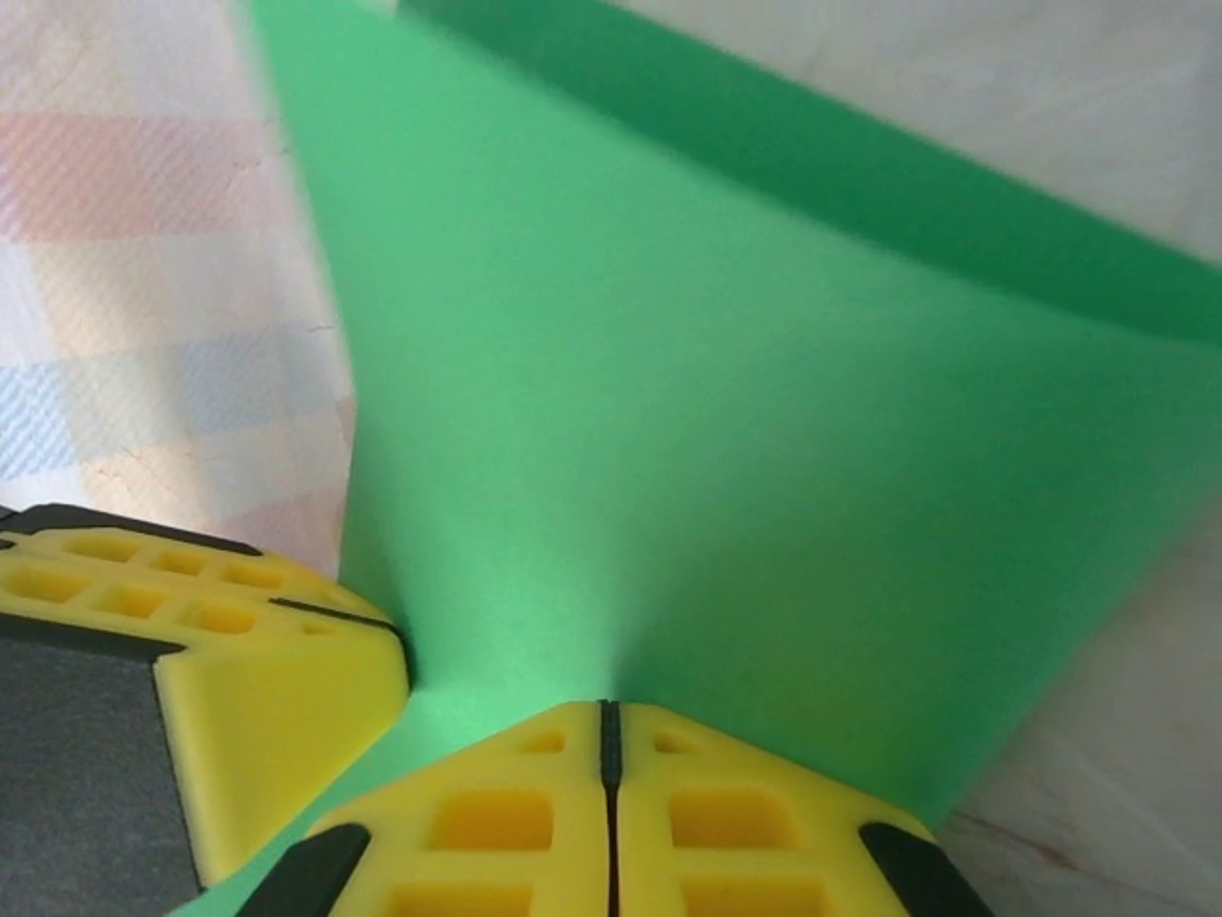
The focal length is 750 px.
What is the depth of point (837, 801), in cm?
6.6
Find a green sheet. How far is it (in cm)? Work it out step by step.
Location: (783, 428)
Edges: (737, 62), (737, 734)
Apparent size = 734 − 62 = 672 px
Real size ≈ 6.5 cm
Depth = focal length × real size ÷ apparent size = 750 × 6.5 ÷ 672 = 7.3 cm
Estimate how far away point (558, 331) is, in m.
0.08
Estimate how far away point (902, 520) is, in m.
0.06
